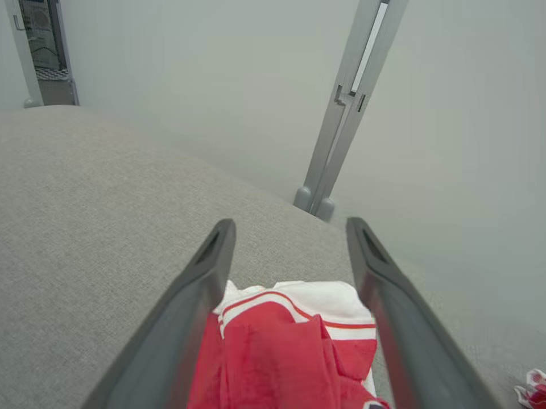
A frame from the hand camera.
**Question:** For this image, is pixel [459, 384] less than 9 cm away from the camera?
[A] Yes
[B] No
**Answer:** [A]

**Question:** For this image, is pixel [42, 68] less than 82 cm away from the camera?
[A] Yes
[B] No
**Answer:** [B]

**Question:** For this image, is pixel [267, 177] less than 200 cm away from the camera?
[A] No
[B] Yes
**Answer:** [B]

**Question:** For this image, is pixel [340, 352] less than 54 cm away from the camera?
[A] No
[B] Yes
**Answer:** [B]

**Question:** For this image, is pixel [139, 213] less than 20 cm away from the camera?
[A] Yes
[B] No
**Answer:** [B]

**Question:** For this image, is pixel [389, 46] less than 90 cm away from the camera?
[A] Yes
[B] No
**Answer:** [A]

